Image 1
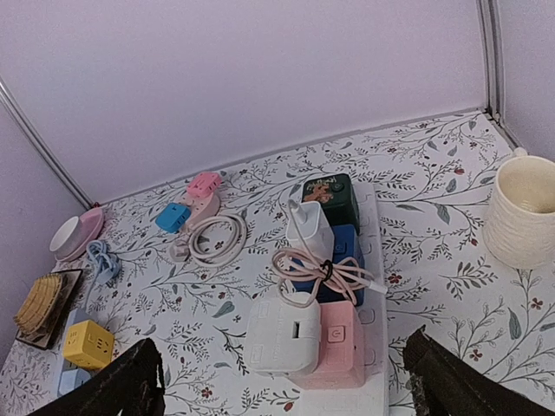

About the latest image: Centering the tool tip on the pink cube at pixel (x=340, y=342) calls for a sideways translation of 44 mm to the right.
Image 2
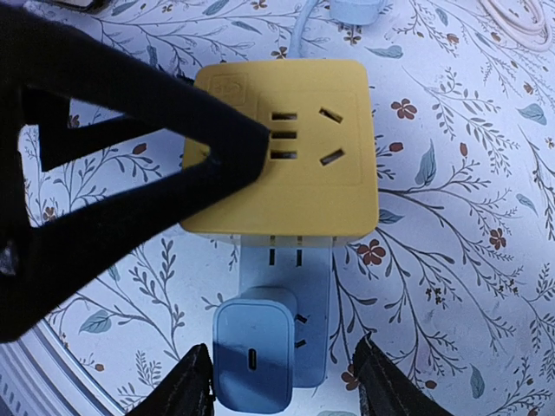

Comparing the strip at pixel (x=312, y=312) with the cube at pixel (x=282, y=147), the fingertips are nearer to the strip.
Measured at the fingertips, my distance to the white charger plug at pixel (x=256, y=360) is 10 mm.
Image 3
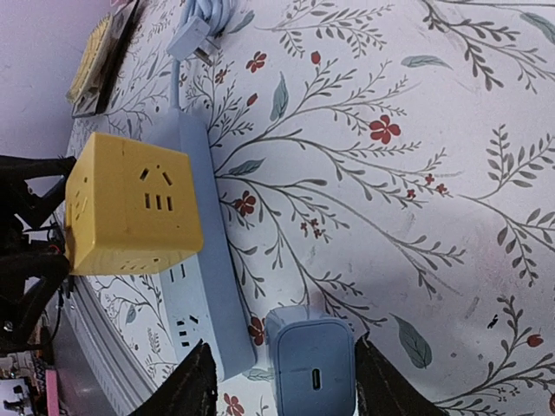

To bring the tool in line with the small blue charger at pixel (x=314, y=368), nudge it right.
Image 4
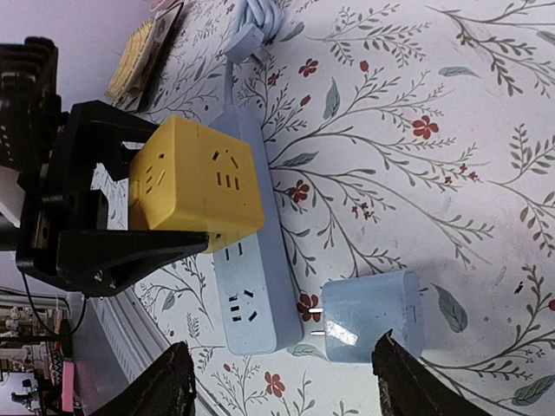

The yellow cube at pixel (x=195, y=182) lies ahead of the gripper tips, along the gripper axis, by 68 mm.
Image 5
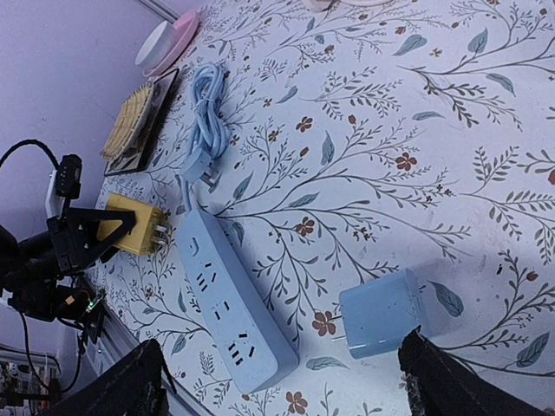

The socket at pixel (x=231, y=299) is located 122 mm from the end effector's fingertips.
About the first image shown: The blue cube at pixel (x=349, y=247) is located 176 mm from the end effector's fingertips.
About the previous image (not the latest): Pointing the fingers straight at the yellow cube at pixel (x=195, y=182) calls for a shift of 41 mm to the left and 39 mm up.
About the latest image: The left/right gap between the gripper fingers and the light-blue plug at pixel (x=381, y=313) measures 52 mm to the right.
